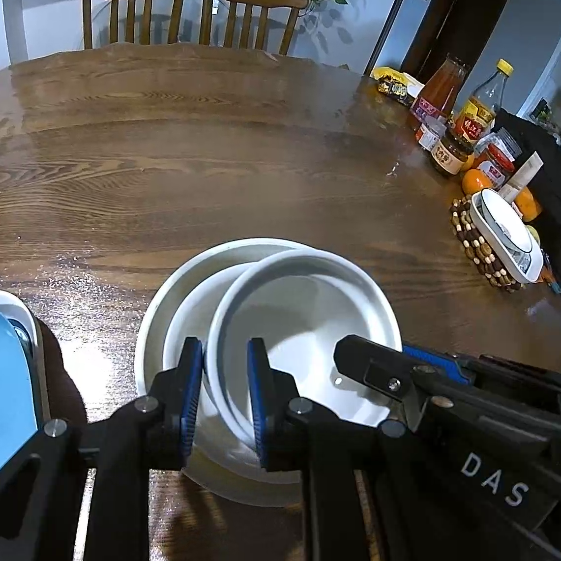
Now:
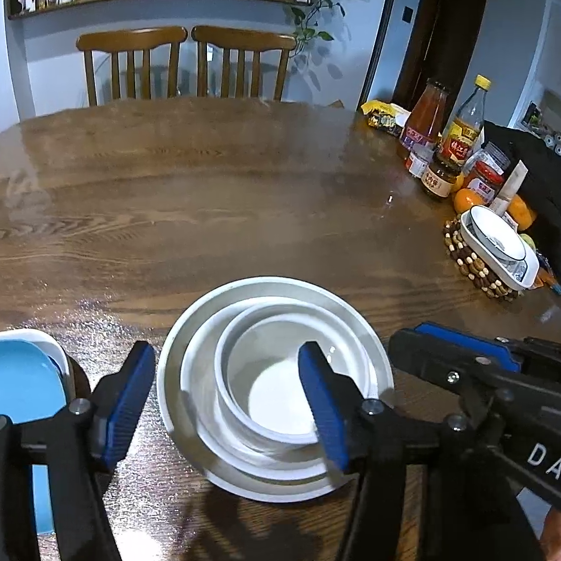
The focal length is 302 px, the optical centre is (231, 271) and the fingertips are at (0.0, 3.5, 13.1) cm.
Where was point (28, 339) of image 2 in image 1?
out of view
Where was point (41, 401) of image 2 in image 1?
[5, 374]
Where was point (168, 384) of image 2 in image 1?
[148, 355]
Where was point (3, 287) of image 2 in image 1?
out of view
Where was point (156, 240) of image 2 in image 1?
[145, 189]
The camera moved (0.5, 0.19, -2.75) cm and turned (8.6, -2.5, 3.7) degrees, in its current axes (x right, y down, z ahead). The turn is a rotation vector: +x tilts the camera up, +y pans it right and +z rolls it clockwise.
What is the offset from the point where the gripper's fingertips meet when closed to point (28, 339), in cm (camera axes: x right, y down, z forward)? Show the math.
In image 1: out of view, so can't triangulate
Estimated depth: about 18.6 cm
Right of the camera: about -15.3 cm
Down from the camera: about 5.1 cm
From the fingertips = (right, down, depth) - fingertips = (-15.3, 5.1, 18.6) - (0.0, 3.5, 13.1) = (-15.3, 1.6, 5.5) cm
Between the fingers? no
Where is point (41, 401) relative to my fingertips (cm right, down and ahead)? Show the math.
In image 1: (5, 374)
Lens distortion: too large to triangulate
Estimated depth: about 17.2 cm
Right of the camera: about -13.8 cm
Down from the camera: about 9.5 cm
From the fingertips = (right, down, depth) - fingertips = (-13.8, 9.5, 17.2) - (0.0, 3.5, 13.1) = (-13.8, 6.0, 4.1) cm
Between the fingers? no
